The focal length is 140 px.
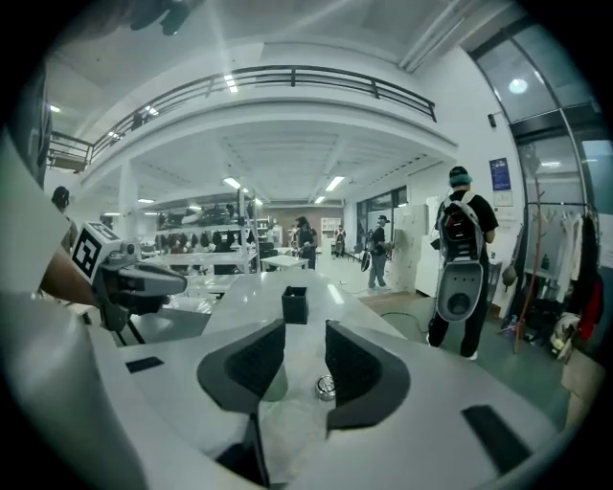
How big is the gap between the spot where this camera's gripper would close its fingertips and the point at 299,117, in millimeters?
1985

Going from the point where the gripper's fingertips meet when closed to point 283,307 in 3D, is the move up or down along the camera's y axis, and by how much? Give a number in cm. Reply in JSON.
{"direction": "down", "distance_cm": 15.8}

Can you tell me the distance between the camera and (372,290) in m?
2.991

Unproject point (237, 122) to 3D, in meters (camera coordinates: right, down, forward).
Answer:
(-0.815, -1.473, 1.274)

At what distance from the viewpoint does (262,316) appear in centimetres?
57.3

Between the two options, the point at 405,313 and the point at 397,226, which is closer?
the point at 405,313

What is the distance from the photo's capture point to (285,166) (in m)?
3.138

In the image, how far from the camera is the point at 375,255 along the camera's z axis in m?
2.994

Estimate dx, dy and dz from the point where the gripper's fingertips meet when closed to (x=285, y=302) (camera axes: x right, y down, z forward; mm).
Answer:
(-68, 138, 386)

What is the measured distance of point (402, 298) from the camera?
226.1cm

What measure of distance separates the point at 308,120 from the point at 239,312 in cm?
194.5

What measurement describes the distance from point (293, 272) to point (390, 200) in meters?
4.238

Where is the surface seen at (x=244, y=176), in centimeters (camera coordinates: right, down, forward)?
(-155.3, -181.3, 323.3)

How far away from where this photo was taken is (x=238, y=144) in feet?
6.727

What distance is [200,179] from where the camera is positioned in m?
3.238

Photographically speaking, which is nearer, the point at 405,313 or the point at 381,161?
the point at 405,313

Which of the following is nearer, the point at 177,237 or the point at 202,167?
the point at 177,237

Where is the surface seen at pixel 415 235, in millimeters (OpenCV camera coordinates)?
(2071, -254, 2398)

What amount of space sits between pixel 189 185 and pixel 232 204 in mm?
2896

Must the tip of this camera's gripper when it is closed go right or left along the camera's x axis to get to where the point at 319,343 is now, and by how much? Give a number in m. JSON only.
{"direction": "right", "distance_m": 0.046}

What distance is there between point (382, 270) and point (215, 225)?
3.287m

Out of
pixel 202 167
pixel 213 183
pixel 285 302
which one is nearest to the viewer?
pixel 285 302

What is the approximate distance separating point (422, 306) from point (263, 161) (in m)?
3.966

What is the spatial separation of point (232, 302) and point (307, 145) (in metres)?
2.723

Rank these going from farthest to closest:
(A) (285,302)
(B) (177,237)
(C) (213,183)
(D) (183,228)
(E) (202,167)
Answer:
(C) (213,183)
(E) (202,167)
(B) (177,237)
(D) (183,228)
(A) (285,302)

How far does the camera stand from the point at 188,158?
2096 mm

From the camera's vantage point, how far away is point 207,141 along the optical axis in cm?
150.7
